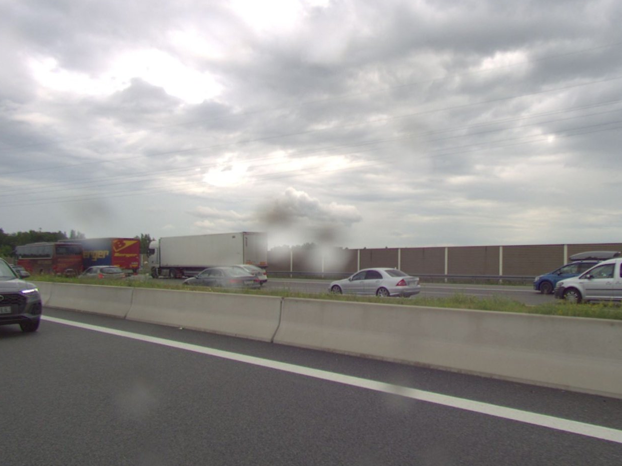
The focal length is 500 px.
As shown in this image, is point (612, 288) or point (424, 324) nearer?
point (424, 324)

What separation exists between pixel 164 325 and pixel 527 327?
27.7 feet

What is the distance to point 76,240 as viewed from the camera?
53.4 metres

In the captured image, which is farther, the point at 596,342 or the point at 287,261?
the point at 287,261

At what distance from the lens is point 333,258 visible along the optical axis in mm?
51193

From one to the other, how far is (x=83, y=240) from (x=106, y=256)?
592cm

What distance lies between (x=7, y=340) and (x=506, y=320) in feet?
31.2

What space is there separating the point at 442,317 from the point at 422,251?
123 feet

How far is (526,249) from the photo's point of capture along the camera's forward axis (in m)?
36.3

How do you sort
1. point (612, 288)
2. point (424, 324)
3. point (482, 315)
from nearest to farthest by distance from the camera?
point (482, 315), point (424, 324), point (612, 288)

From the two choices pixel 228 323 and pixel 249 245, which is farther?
pixel 249 245

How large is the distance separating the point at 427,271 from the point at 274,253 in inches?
524

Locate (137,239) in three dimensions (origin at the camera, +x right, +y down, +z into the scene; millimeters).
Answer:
(-15925, 652, 48344)

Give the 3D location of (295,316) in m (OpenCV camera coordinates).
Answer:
(-0.24, 1.43, 8.72)

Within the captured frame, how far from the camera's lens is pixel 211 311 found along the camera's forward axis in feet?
35.1

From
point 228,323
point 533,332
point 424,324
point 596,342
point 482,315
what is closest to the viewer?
point 596,342

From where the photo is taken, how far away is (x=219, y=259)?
43663mm

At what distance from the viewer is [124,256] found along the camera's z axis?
155 feet

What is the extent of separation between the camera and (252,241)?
40982mm

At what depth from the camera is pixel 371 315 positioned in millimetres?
7468

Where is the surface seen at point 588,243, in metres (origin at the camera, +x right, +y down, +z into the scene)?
(19.28, 0.68, 32.98)

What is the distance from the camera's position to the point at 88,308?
15.1 m

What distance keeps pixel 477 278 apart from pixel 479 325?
108 feet
